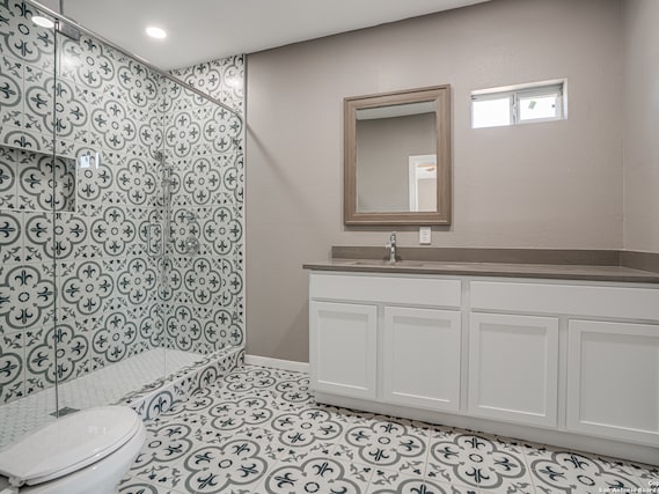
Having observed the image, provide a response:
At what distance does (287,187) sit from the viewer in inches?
111

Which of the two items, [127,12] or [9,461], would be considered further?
[127,12]

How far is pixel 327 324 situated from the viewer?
2205 mm

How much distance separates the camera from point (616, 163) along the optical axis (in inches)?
82.4

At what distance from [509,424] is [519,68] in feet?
6.86

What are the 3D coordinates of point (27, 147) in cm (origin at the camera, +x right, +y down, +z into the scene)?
(-184, -61, 217)

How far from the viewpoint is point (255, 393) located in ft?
7.91

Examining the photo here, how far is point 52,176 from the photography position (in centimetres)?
234

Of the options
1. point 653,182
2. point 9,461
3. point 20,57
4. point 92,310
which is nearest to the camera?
point 9,461

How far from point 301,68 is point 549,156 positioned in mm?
1855

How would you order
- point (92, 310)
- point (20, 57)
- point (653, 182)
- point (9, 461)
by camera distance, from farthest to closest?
point (92, 310) > point (20, 57) > point (653, 182) > point (9, 461)

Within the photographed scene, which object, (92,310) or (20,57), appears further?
(92,310)

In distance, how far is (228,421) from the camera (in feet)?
6.74

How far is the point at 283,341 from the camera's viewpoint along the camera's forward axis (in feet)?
9.42

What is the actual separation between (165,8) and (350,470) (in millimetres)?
2906

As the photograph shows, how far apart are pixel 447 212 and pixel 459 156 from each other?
37cm

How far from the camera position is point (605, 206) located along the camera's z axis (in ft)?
6.94

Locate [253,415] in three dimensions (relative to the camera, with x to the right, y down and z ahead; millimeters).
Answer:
(-453, 1001, 2123)

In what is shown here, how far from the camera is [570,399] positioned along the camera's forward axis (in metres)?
1.76

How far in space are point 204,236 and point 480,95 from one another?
2.31 metres

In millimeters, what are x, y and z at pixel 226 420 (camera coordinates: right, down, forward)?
(-595, 1002, 2067)

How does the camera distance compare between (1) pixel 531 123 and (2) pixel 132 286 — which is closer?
(1) pixel 531 123

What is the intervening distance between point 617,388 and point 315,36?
2.84m
